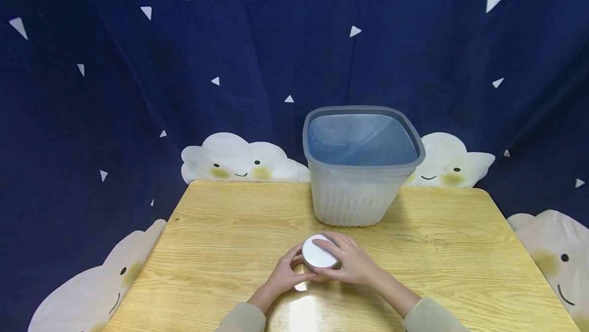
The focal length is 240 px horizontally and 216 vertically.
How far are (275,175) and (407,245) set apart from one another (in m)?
0.46

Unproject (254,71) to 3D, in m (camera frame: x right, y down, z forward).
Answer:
(-0.091, -0.238, 0.538)

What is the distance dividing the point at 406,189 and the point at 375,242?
23.8 centimetres

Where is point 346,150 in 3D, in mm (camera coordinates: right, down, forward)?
(151, -50, 686)

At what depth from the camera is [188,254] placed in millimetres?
631

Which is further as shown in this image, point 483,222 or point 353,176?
point 483,222

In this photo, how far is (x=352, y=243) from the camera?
48.8 cm

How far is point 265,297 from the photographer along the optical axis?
474mm

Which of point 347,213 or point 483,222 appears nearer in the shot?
point 347,213

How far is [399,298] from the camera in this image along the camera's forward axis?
0.40m

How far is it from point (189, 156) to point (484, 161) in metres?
0.89

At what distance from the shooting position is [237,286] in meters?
0.56

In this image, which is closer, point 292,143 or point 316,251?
point 316,251

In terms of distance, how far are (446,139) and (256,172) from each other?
22.43 inches

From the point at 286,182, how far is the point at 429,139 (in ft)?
1.50

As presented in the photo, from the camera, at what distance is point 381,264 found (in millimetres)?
586

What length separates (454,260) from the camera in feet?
1.90

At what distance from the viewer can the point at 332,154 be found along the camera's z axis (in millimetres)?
683

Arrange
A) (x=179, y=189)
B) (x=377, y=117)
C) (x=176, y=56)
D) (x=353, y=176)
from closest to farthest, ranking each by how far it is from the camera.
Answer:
(x=353, y=176), (x=176, y=56), (x=377, y=117), (x=179, y=189)

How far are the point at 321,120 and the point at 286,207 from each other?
314 mm

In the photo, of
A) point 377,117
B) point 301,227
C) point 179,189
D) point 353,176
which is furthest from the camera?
point 179,189

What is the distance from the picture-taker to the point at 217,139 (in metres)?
0.69

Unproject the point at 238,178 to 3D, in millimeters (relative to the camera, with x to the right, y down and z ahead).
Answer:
(-195, 47, 816)
